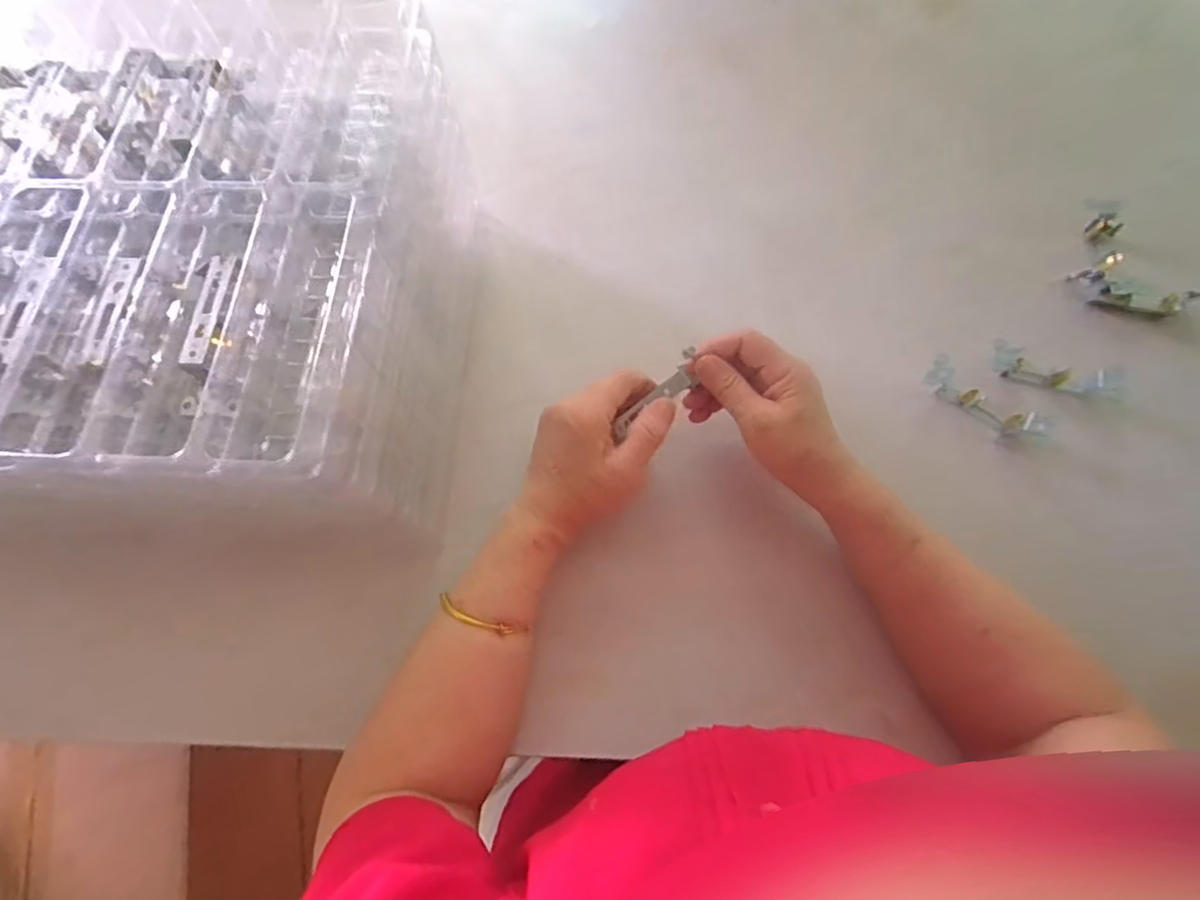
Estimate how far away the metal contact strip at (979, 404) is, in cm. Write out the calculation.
Edges: (931, 365), (1042, 436)
True size ≈ 11.1 cm
Size in pixels = √((1042 - 931)² + (436 - 365)²) = 132 px
Focal length ≈ 560 px
Distance from the camera = focal length × true size / size in pixels = 560 × 11.1 / 132 = 47.1 cm
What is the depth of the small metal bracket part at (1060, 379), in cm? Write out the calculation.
Edges: (991, 358), (1120, 391)
True size ≈ 11.3 cm
Size in pixels = √((1120 - 991)² + (391 - 358)²) = 133 px
Distance from the camera = focal length × true size / size in pixels = 560 × 11.3 / 133 = 47.6 cm
